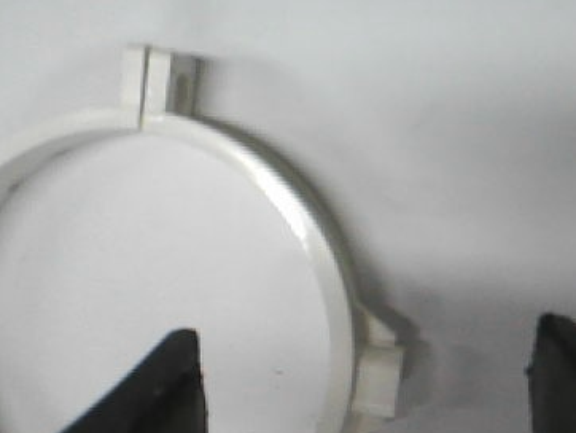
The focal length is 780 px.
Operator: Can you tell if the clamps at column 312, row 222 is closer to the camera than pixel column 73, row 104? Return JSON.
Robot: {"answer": true}
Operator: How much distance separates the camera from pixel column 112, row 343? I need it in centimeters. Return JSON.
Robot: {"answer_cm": 22.6}
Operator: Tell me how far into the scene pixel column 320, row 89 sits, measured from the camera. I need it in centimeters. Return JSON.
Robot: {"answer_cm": 20.5}
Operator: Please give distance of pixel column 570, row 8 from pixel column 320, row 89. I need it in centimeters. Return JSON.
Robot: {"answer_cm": 6.7}
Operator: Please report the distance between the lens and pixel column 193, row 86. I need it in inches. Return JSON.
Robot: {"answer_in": 8.3}
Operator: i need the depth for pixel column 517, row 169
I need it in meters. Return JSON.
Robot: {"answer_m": 0.195}
